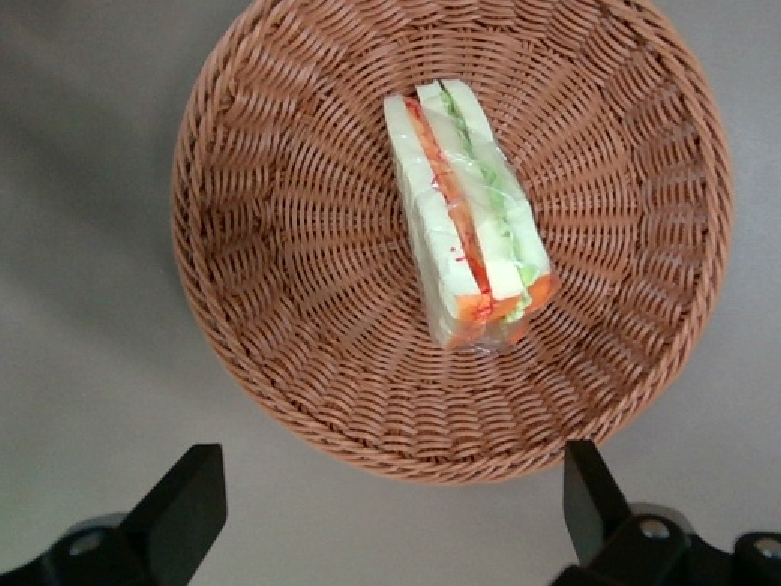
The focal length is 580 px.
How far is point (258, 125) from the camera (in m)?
0.318
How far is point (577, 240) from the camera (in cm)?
34.2
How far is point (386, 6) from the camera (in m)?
0.307
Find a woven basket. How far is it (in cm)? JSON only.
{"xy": [294, 258], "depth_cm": 34.8}
